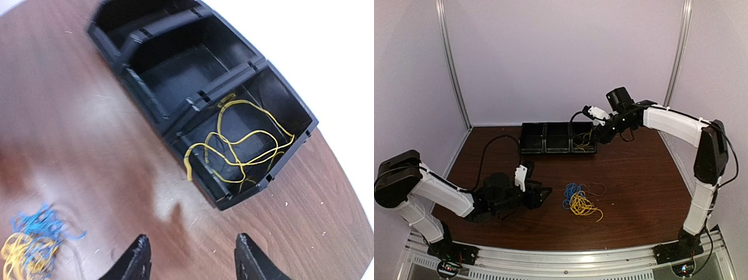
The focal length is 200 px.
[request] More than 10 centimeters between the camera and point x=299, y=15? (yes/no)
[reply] Yes
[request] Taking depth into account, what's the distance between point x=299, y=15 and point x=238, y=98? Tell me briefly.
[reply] About 19.4 centimeters apart.
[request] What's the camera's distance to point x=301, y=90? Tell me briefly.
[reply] Approximately 35.9 centimeters.
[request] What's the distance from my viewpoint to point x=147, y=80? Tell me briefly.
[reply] Close to 30.0 centimeters.
